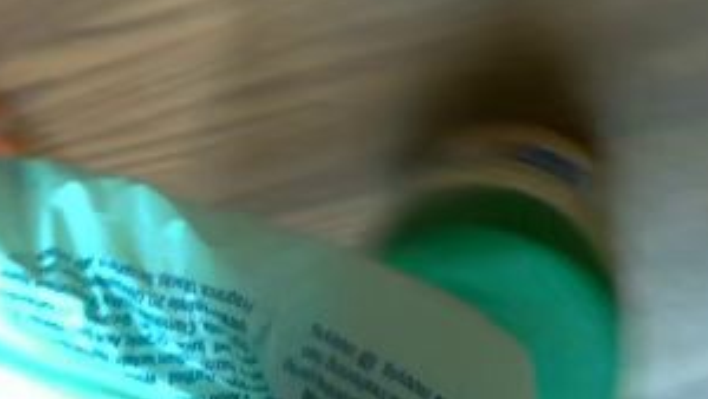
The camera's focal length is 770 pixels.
So how far away from us is point x=187, y=95 in this picture?
~25.6cm.

I'm wondering how far point x=187, y=95 is from point x=107, y=164.
~4.4cm.

Is point x=454, y=270 set back farther from the camera than point x=138, y=10? (yes/no)
No.

the camera and point x=617, y=79 less than 30cm apart? (yes/no)
Yes.

Point x=107, y=164 — depth?
~27.5cm.

Point x=74, y=107 — depth?
~27.1cm.

please estimate depth for point x=140, y=123
~26.6cm.

